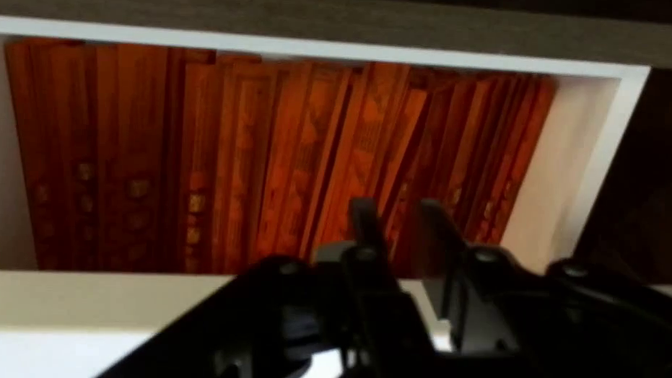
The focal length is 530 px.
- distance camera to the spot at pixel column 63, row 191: 13.1in
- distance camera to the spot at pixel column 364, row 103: 12.9in
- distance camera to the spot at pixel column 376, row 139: 13.3in
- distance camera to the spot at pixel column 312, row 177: 13.8in
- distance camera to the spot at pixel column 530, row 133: 13.6in
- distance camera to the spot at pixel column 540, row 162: 13.6in
